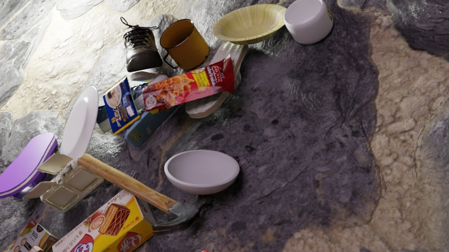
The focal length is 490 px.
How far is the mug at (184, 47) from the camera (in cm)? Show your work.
Opposite edges: (168, 26), (196, 67)
Real span parallel to the image plane ≈ 12.8 cm
Span in the image = √((196 − 168)² + (67 − 26)²) = 50 px
Distance = focal length × real span ÷ span in the image = 490 × 12.8 ÷ 50 = 125.4 cm
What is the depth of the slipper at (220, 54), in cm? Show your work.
Opposite edges: (240, 45), (198, 118)
Real span parallel to the image plane ≈ 19.9 cm
Span in the image = √((240 − 198)² + (118 − 45)²) = 84 px
Distance = focal length × real span ÷ span in the image = 490 × 19.9 ÷ 84 = 116.1 cm
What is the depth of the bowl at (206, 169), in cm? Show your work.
Opposite edges: (163, 169), (240, 169)
Real span parallel to the image plane ≈ 15.4 cm
Span in the image = 240 − 163 = 77 px
Distance = focal length × real span ÷ span in the image = 490 × 15.4 ÷ 77 = 98.0 cm
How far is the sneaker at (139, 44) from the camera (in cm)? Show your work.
Opposite edges: (122, 17), (129, 72)
Real span parallel to the image plane ≈ 14.7 cm
Span in the image = √((129 − 122)² + (72 − 17)²) = 55 px
Distance = focal length × real span ÷ span in the image = 490 × 14.7 ÷ 55 = 131.0 cm
